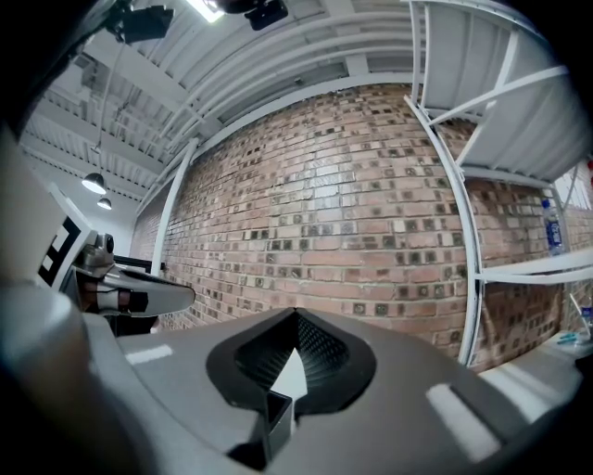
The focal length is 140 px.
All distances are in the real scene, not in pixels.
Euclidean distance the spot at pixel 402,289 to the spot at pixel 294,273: 0.43 meters.
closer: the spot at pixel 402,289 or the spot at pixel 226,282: The spot at pixel 402,289.
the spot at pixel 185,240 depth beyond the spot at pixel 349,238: 0.53 meters.
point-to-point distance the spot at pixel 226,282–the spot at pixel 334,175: 0.81 meters.
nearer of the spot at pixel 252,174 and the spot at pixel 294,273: The spot at pixel 294,273.
